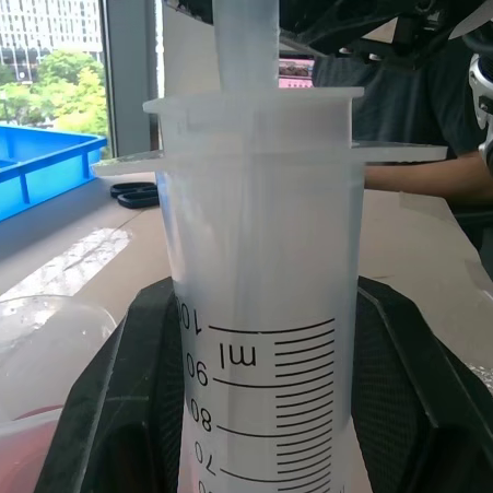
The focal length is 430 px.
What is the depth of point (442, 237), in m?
0.482
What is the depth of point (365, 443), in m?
0.082
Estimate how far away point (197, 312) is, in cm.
7.9
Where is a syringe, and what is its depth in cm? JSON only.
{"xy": [255, 328], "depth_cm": 7.5}
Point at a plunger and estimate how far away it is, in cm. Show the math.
Location: (246, 45)
Edges: (217, 46), (278, 43)
Size in pixels = sqrt((278 - 217)^2 + (46 - 43)^2) = 61 px
Physical size: about 1.0 cm
Distance from the camera = focal length * physical size / size in pixels = 430 * 1.0 / 61 = 7.0 cm
